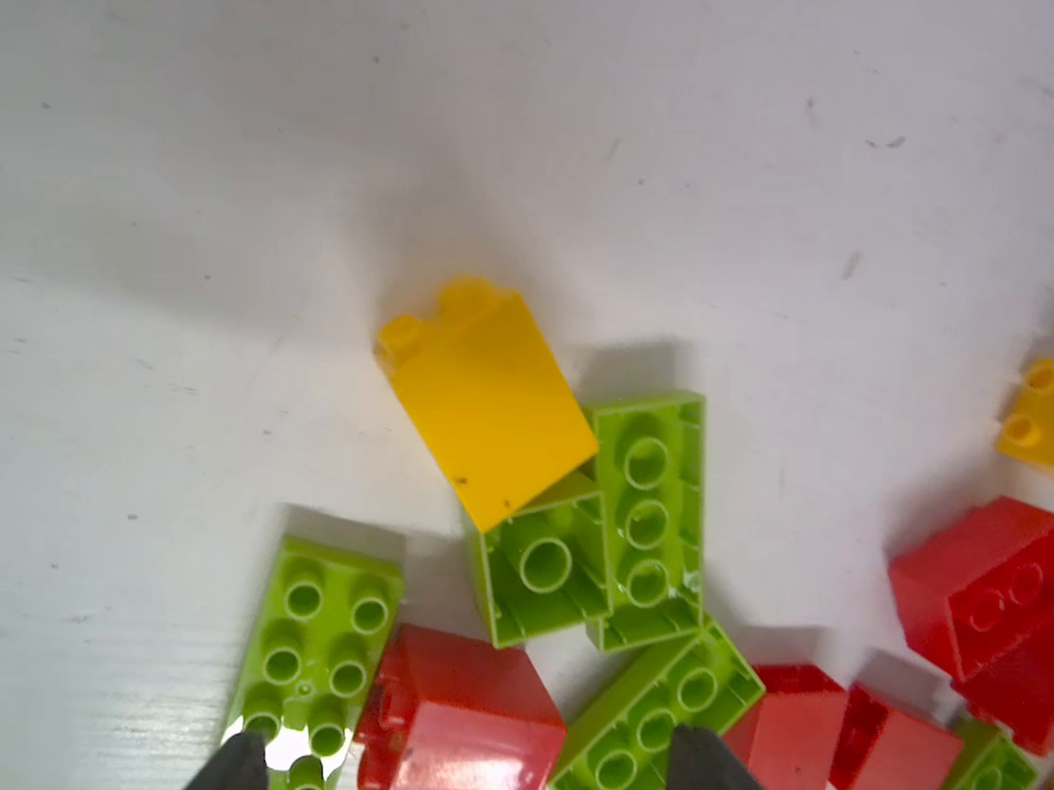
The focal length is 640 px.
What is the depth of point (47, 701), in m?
0.153
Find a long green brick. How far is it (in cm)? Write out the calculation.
Pixel: (330, 598)
Endpoints: (246, 657), (365, 695)
Span in the image = sqrt((365 - 246)^2 + (695 - 657)^2) = 125 px
Physical span ≈ 3.0 cm
Distance from the camera = focal length * physical span / span in the image = 640 * 3.0 / 125 = 15.4 cm
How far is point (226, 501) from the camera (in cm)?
15.5
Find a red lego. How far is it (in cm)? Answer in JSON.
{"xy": [984, 583], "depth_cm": 20.0}
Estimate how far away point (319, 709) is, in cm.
16.1
